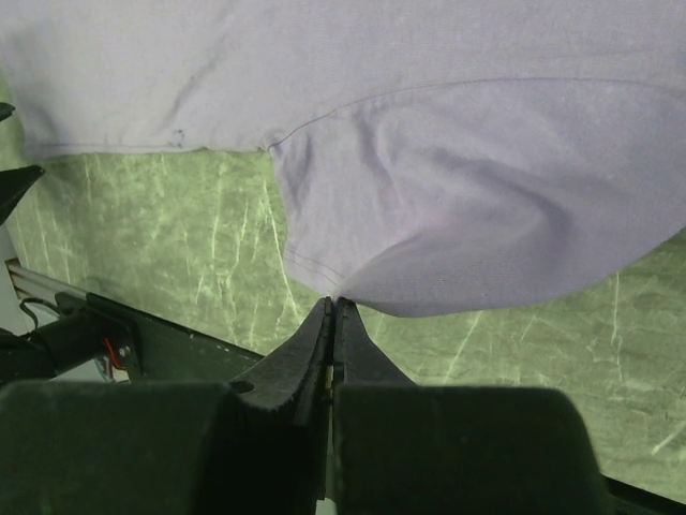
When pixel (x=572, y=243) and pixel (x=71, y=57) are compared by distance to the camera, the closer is pixel (x=572, y=243).
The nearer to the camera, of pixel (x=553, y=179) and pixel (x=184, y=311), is pixel (x=553, y=179).
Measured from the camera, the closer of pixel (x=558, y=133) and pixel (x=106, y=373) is pixel (x=558, y=133).
